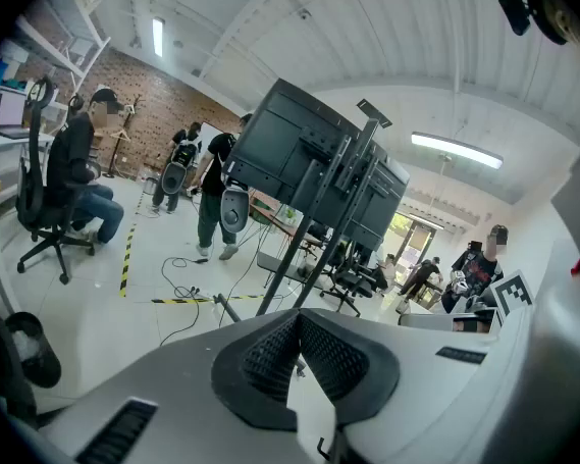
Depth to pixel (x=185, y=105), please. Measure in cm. Estimated at 233 cm.
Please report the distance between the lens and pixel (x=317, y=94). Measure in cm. I'd say 193 cm.
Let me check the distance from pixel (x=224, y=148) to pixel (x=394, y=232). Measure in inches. About 206 in, straight-line.
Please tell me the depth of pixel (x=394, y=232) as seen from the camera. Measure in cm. Maybe 445 cm.
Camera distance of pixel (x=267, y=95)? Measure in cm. Looks like 73 cm.
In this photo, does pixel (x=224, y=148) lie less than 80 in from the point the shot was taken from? yes
